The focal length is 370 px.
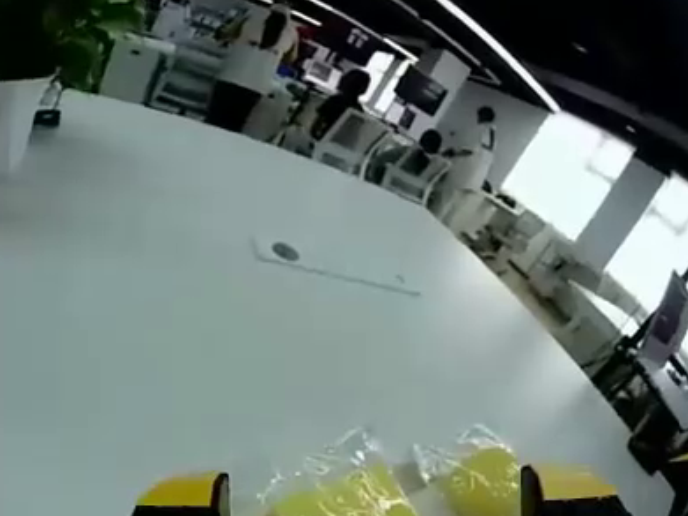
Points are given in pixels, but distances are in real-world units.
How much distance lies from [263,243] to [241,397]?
265 mm

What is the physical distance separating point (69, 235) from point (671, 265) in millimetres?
5153

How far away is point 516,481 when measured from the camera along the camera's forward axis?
0.262m

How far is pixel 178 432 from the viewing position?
0.216 metres

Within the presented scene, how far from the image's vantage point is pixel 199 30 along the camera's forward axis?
14.895ft

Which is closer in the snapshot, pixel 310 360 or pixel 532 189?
pixel 310 360

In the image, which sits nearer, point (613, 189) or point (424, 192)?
point (424, 192)

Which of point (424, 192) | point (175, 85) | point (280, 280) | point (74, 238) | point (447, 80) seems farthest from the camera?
point (447, 80)

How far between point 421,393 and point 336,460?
0.156 metres

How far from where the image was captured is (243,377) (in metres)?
0.289

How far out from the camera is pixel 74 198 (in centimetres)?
36.9

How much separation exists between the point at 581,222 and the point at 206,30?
19.995 ft

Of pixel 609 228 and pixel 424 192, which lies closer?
pixel 424 192

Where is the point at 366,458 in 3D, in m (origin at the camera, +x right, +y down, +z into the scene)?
(0.016, 0.163, 0.273)

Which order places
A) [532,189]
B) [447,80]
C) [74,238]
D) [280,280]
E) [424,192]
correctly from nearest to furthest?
[74,238]
[280,280]
[424,192]
[532,189]
[447,80]

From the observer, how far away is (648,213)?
3598 mm

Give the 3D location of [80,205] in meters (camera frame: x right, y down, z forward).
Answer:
(-0.318, -0.073, 0.363)

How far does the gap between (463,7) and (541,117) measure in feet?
8.024

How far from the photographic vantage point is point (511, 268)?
4605mm

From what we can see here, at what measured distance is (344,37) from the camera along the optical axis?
297.2 centimetres

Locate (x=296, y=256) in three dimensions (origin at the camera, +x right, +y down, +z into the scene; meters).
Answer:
(-0.066, -0.003, 0.516)

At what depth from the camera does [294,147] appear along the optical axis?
2.848 metres

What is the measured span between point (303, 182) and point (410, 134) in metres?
3.336
